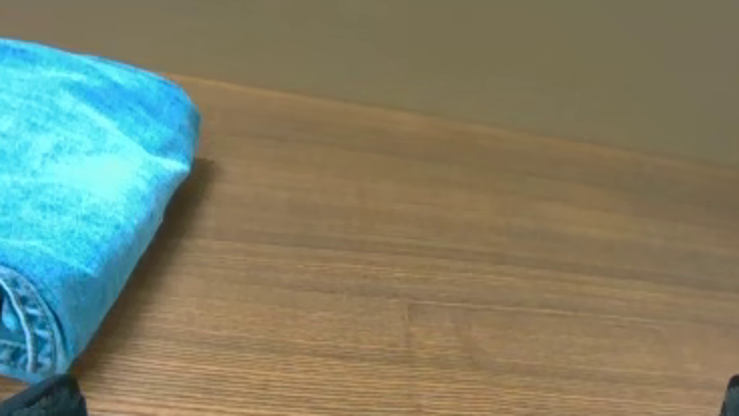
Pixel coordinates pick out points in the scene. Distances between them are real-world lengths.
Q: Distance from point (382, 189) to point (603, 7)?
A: 10.9 inches
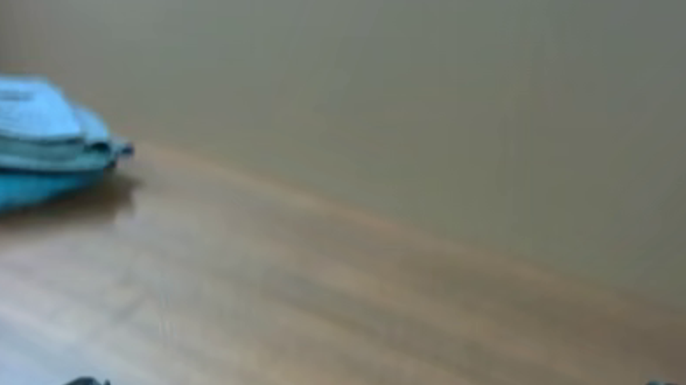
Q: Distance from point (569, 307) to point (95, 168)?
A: 20.7 inches
